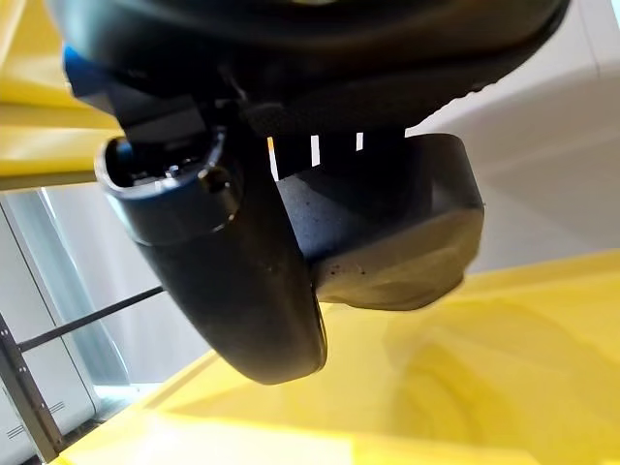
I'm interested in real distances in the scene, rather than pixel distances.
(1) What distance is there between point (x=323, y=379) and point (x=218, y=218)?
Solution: Roughly 0.177 m.
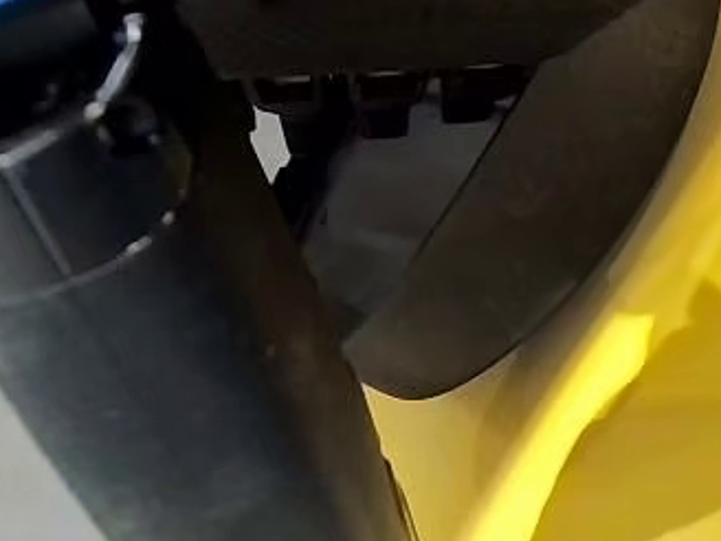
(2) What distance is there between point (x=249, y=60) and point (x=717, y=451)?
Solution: Roughly 0.095 m.
